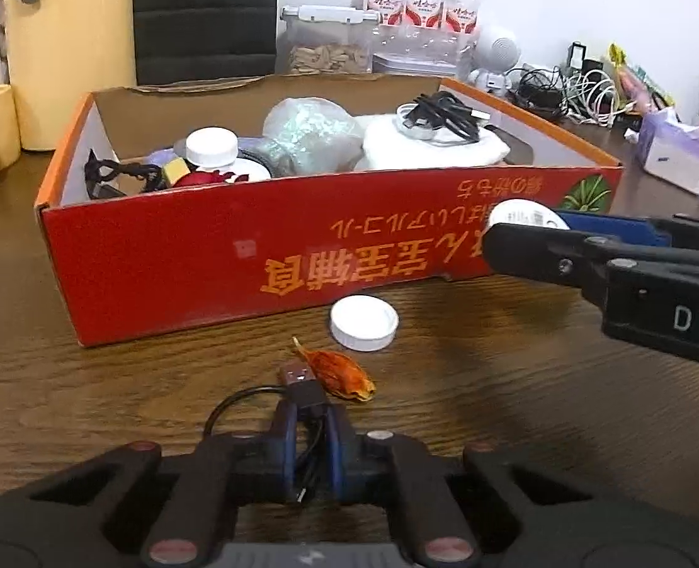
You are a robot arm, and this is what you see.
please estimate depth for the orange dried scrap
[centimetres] approximately 17.9cm
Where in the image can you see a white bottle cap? x=364, y=322
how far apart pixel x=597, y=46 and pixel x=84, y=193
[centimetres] approximately 92.7cm
